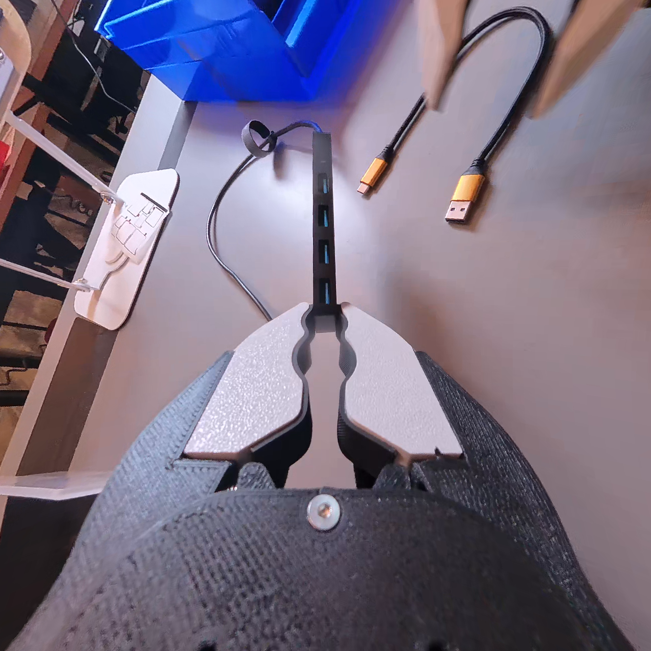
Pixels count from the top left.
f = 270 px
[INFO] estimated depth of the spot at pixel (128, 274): 35.7 cm
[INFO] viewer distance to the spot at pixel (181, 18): 23.8 cm
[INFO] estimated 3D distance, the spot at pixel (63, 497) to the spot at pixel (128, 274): 29.3 cm
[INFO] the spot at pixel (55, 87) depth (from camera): 125.8 cm
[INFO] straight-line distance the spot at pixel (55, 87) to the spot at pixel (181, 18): 172.4 cm
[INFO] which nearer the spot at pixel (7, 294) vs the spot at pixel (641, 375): The spot at pixel (641, 375)
